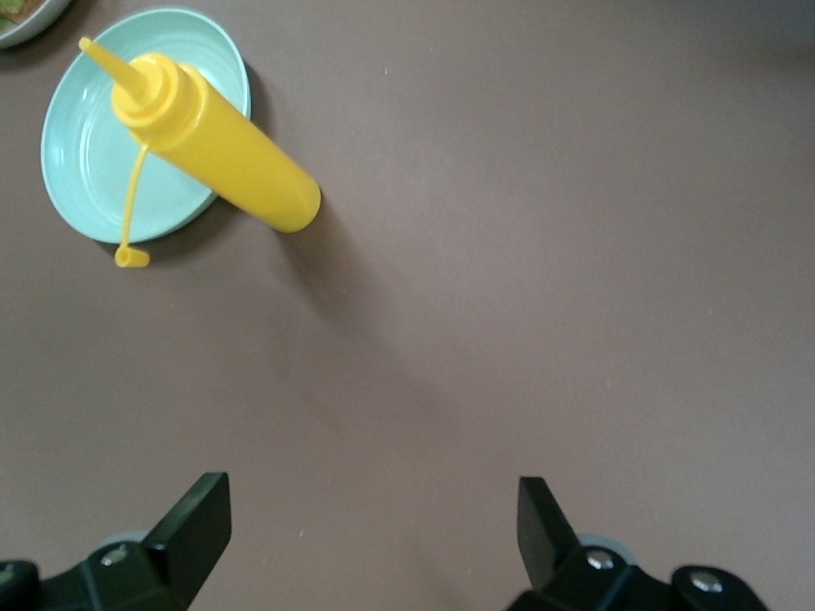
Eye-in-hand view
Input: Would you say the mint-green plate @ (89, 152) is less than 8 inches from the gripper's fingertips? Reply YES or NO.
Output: NO.
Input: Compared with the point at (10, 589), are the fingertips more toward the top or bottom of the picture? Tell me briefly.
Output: The fingertips are closer to the top edge than the point at (10, 589).
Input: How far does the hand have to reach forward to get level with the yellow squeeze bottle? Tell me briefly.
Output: It's 3.2 inches.
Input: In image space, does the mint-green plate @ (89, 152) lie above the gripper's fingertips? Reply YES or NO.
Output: YES.
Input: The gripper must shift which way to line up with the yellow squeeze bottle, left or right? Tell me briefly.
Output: The yellow squeeze bottle? left.
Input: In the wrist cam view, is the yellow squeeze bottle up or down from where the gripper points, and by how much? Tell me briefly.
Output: Around 5.6 inches up, I think.
